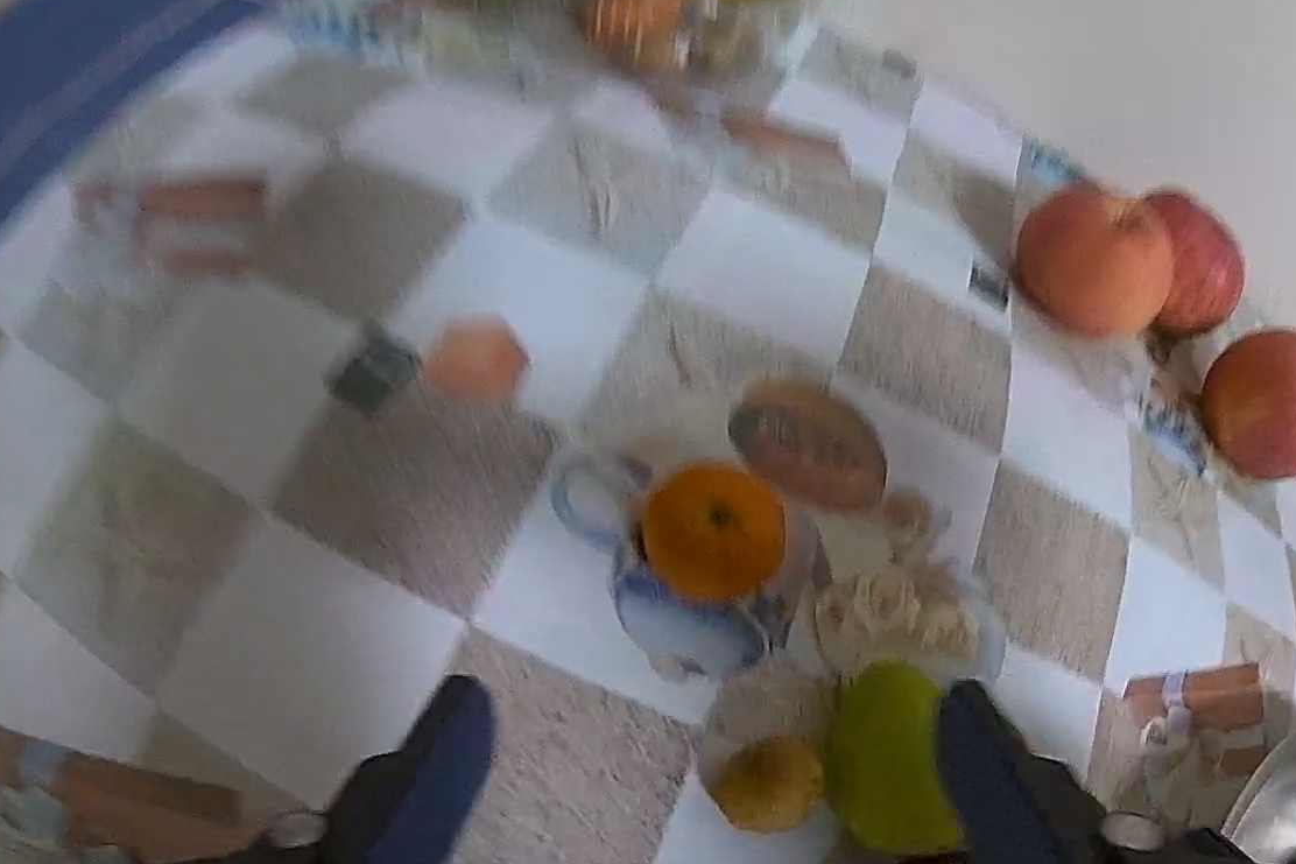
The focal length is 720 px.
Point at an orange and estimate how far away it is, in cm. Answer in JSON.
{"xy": [711, 532], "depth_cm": 17.6}
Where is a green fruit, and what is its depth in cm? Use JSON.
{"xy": [880, 752], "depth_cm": 16.3}
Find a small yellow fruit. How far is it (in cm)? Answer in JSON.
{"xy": [769, 784], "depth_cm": 16.4}
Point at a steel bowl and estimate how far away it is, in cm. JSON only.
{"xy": [1275, 815], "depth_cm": 22.1}
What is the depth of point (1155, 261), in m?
0.25
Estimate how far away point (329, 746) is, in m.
0.15
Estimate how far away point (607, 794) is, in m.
0.17
